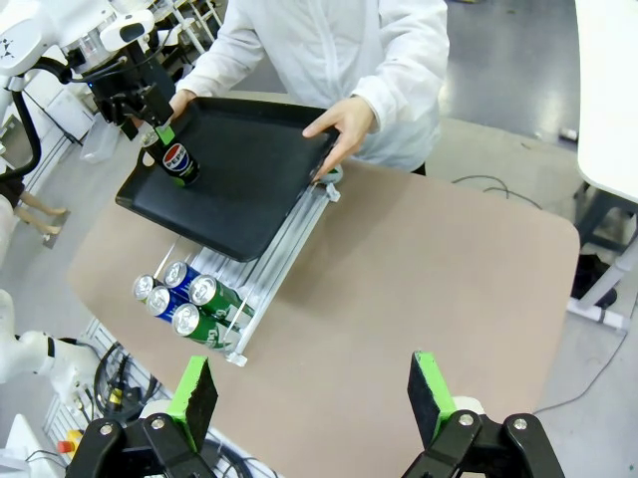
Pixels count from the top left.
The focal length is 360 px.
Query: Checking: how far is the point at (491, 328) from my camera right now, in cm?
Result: Somewhere near 51.3 centimetres.
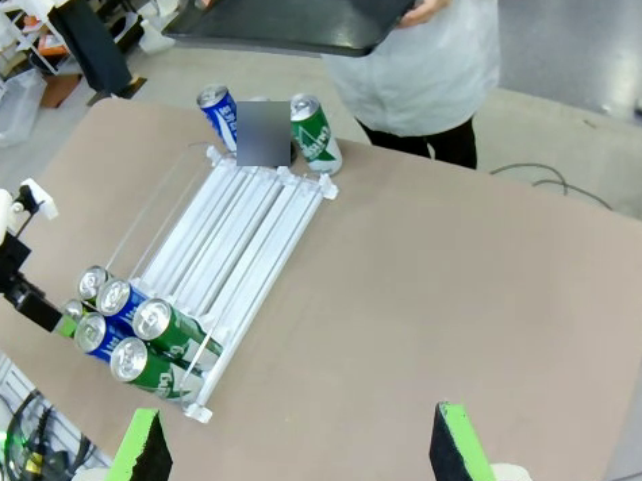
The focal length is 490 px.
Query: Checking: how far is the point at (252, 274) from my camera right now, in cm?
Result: Somewhere near 68.2 centimetres.
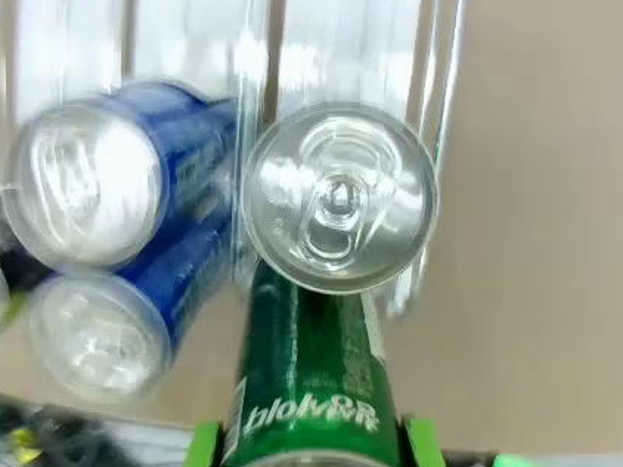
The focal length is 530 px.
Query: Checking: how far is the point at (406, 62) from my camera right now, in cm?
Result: Somewhere near 25.4 centimetres.
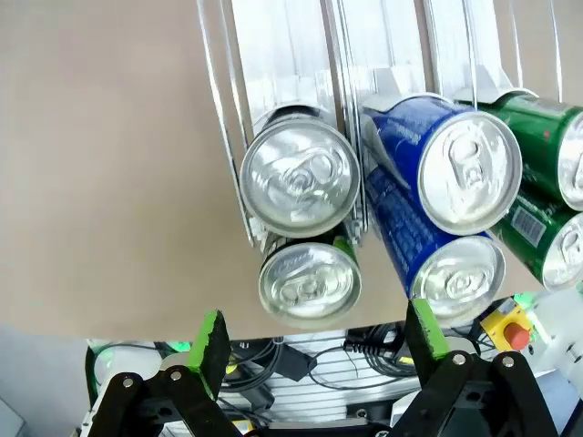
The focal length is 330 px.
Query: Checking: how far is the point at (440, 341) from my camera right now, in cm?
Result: Somewhere near 10.2 centimetres.
